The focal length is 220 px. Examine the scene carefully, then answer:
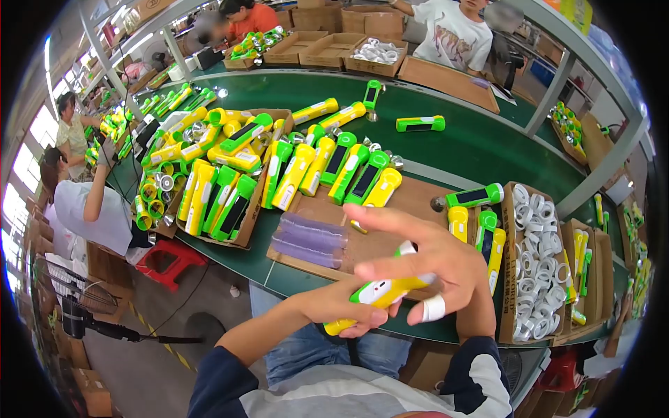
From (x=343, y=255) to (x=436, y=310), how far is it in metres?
0.313

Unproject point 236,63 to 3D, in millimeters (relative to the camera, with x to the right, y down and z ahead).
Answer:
(-523, -783, 863)

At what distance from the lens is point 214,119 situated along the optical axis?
0.465 meters

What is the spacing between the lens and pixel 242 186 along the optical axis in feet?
1.466

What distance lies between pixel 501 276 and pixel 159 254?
184.0 centimetres

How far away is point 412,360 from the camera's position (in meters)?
0.749

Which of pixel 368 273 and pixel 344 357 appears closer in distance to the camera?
pixel 368 273

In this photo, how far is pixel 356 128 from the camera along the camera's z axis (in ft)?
2.180

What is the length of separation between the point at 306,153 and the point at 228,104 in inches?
39.33

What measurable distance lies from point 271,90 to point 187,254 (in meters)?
1.318

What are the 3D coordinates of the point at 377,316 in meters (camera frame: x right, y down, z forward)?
(0.044, 0.111, 0.201)

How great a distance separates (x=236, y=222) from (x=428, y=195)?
0.469 m

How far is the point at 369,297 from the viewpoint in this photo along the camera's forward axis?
0.218 metres

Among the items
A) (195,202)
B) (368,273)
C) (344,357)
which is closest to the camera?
(368,273)

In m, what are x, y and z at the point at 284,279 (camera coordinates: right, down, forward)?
(-0.127, 0.174, 0.511)

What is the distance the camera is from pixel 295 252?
44.2 centimetres

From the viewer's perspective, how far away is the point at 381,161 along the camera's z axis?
20.41 inches

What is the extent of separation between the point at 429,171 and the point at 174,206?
27.45 inches

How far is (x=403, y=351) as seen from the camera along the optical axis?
1.523ft

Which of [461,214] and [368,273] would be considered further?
[461,214]

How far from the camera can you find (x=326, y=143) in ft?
1.801

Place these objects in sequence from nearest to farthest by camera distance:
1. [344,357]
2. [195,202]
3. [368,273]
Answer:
[368,273] < [195,202] < [344,357]
